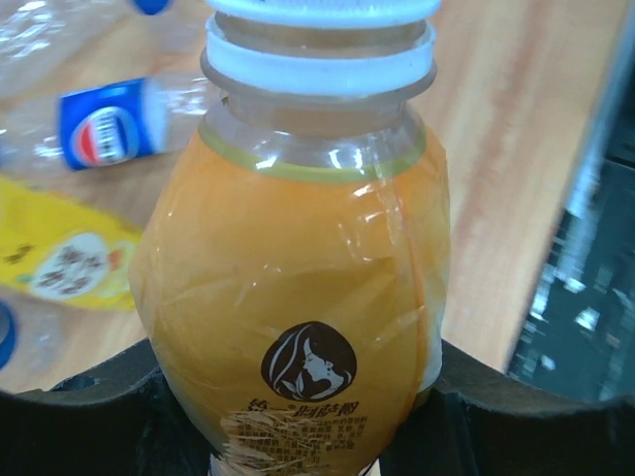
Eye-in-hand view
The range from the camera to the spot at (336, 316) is 6 cm.
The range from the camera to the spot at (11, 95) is 42 cm.
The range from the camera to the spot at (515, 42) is 39 cm.
